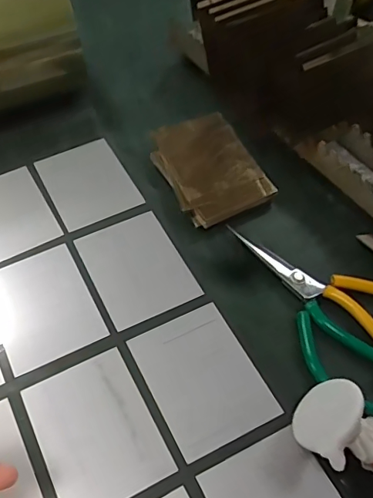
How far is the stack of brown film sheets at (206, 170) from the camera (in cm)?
46.3
